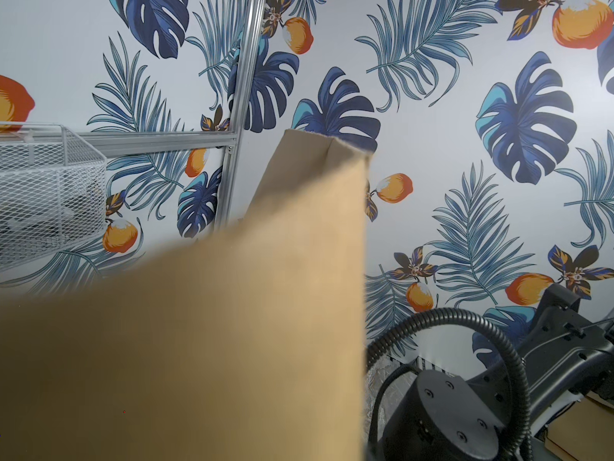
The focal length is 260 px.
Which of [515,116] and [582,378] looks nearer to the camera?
[582,378]

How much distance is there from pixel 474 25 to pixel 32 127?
2.562 feet

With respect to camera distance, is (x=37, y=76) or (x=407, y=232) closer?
(x=37, y=76)

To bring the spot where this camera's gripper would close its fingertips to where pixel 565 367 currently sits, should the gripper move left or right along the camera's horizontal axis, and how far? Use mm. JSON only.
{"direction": "right", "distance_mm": 256}

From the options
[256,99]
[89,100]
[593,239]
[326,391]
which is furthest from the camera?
[256,99]

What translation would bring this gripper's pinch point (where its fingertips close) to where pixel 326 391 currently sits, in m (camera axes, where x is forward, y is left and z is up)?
(-0.032, -0.001, 0.009)

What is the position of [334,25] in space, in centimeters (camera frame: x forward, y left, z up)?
(60.0, -6.8, 46.5)

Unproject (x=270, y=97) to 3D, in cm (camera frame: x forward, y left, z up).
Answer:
(71.6, 10.1, 35.3)

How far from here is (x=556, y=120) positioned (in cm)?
49.3

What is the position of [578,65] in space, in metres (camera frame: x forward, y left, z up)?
(0.457, -0.517, 0.294)

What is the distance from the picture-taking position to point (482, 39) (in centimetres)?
50.0

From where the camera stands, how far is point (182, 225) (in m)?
0.76

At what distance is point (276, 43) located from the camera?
666 mm

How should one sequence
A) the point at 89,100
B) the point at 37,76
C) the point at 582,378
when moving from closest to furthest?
the point at 582,378 → the point at 37,76 → the point at 89,100

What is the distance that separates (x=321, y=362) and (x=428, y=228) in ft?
2.19

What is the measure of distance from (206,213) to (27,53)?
539 mm

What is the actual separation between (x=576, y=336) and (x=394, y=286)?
476 mm

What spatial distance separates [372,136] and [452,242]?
323 mm

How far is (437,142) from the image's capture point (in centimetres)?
58.8

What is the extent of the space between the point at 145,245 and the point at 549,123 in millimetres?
946

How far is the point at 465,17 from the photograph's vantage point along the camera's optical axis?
500 mm

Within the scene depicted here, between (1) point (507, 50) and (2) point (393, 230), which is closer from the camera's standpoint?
(1) point (507, 50)

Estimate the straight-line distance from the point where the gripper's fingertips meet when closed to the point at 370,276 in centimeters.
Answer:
69.4

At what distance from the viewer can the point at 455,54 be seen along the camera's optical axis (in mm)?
525

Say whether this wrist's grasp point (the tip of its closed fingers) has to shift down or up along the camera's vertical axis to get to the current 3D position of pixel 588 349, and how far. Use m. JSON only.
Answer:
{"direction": "down", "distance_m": 0.069}

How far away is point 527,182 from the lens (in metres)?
0.54

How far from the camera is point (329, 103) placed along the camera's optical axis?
0.66 metres
